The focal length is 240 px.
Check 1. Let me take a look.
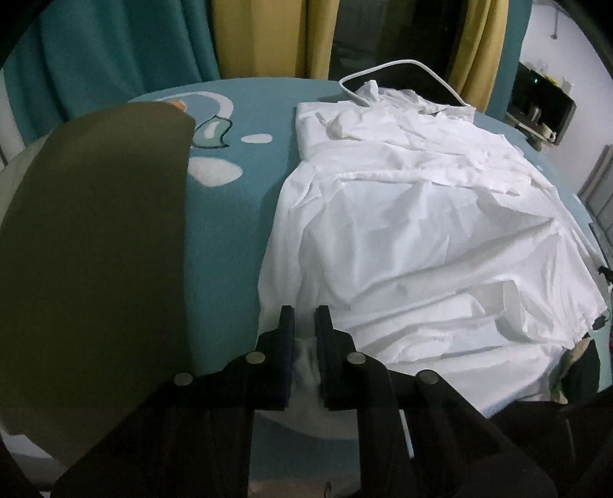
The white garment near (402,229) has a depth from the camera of 16.5 cm.
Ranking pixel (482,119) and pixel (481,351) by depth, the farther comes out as pixel (482,119).
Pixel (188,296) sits 13.1 cm from the camera.
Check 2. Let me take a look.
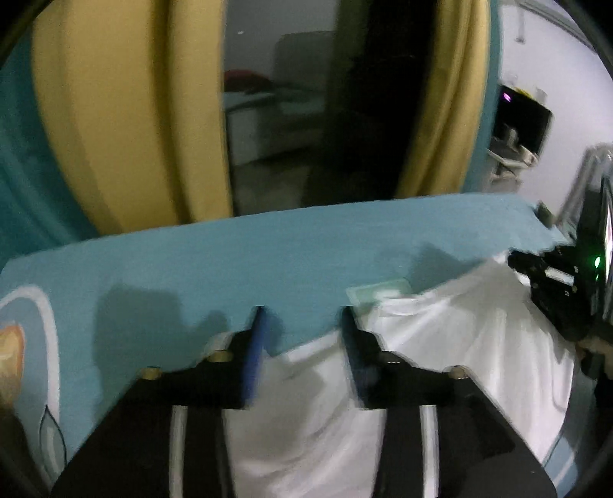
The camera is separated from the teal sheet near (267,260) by 23.0 cm.
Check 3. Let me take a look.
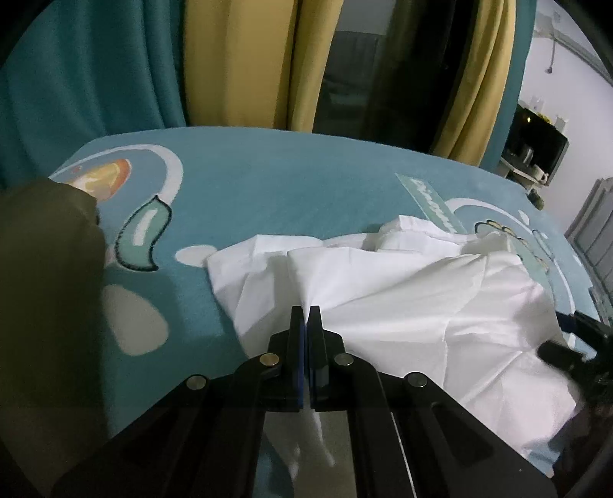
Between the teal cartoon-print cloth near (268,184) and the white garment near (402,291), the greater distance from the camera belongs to the teal cartoon-print cloth.
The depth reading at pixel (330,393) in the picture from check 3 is 6.6 cm.
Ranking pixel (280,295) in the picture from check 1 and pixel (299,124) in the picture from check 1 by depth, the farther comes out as pixel (299,124) in the picture from check 1.
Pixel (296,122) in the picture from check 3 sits 38.4 cm from the camera.
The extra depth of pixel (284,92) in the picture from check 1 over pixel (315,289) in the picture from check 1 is 17.5 cm.
